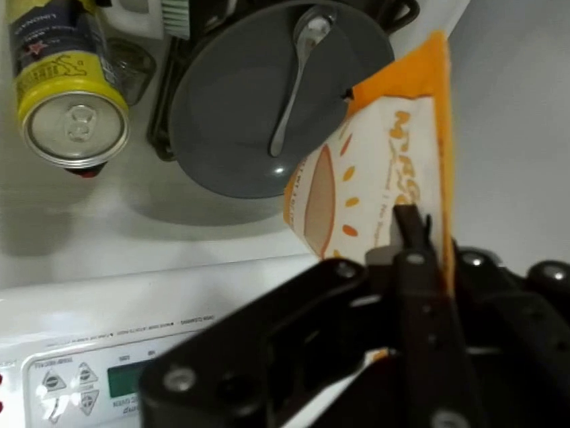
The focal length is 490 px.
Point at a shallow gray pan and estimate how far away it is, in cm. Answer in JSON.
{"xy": [232, 92], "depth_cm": 42.5}
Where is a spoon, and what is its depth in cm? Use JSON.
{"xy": [316, 21], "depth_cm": 39.3}
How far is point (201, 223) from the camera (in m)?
0.579
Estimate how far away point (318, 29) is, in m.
0.404
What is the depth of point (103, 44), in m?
0.305
